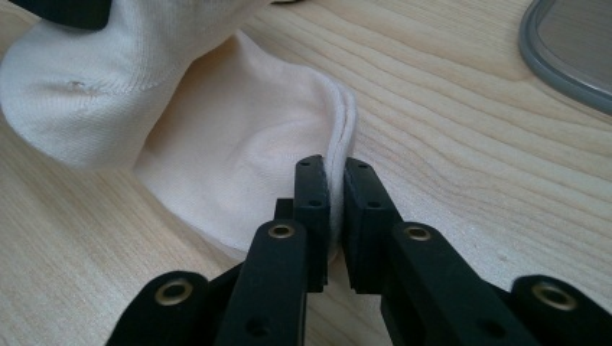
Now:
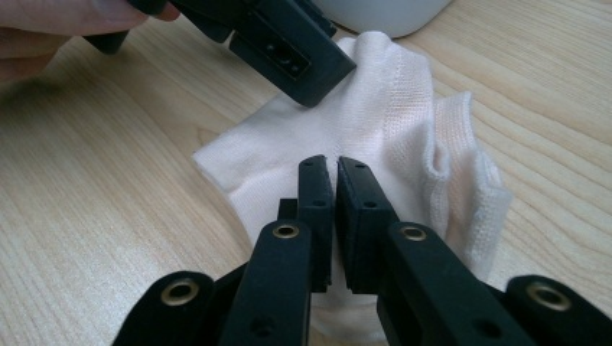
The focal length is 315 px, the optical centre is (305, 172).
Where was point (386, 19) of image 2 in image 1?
out of view
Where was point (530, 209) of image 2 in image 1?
[414, 140]
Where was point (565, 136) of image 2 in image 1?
[453, 71]
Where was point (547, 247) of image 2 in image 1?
[427, 171]
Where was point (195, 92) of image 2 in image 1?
hidden
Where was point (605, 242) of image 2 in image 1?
[480, 161]
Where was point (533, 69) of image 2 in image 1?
[428, 14]
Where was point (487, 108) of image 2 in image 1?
[381, 54]
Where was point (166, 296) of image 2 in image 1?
on the gripper
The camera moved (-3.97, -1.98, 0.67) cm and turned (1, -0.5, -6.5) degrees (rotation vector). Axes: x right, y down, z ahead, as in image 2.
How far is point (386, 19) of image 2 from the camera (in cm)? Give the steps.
In image 1: out of view, so can't triangulate
Estimated depth ≈ 15.1 cm
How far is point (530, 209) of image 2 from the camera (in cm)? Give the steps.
In image 1: (414, 140)
Lens distortion: small
Corrected for the turn = (414, 140) rotated by (-1, 0.5, 6.5) degrees = (420, 158)
Shift in x = 420 − 530 = -110 px
Pixels from centre = 420 − 305 = 115 px
Depth = (focal length × move right − pixels from centre × move ahead) / shift = (315 × (-3.97) − 115 × 0.67) / (-110) = (-1250.55 − 77.05) / (-110) = -1327.6 / (-110) = 12.1 cm
